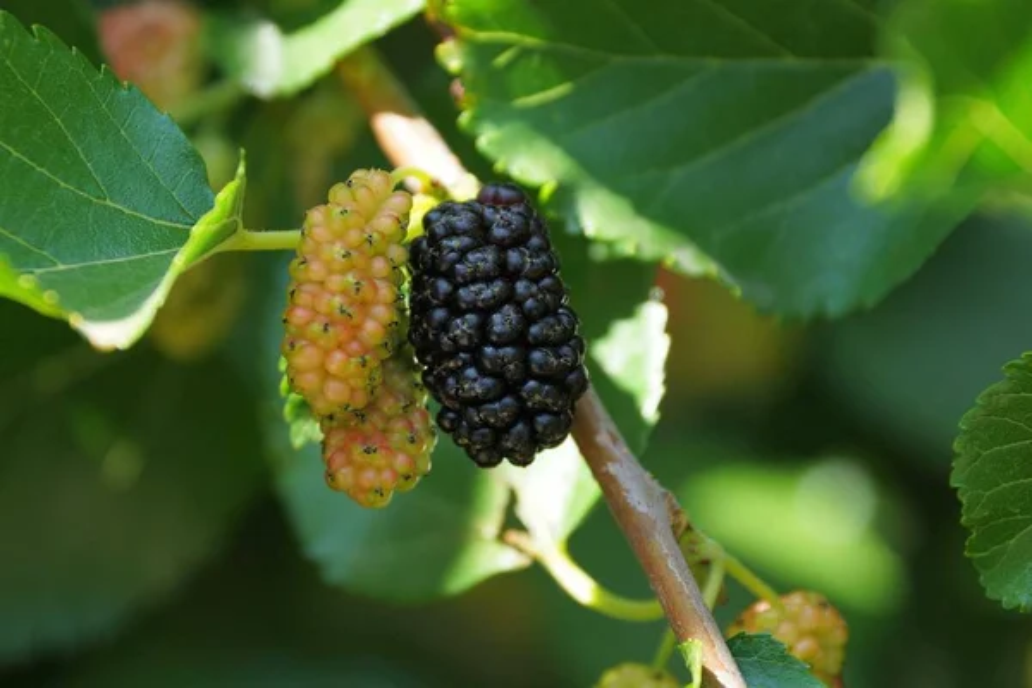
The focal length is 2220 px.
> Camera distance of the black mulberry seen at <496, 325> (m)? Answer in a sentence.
The range from the camera to the black mulberry seen at <496, 325> is 0.197 m.
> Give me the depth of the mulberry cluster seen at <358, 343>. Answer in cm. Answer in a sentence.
Measured from the camera, the mulberry cluster seen at <358, 343> is 19.3 cm away.
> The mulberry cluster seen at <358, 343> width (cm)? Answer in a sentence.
The real width of the mulberry cluster seen at <358, 343> is roughly 1.1 cm.
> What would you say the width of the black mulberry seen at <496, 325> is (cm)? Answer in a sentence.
The black mulberry seen at <496, 325> is roughly 1.5 cm across.
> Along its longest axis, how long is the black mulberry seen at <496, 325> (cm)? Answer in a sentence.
In the real world, the longest dimension of the black mulberry seen at <496, 325> is about 2.4 cm.
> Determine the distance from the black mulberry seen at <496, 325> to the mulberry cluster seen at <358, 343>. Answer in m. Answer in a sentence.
Measured point to point, the black mulberry seen at <496, 325> and the mulberry cluster seen at <358, 343> are 0.013 m apart.
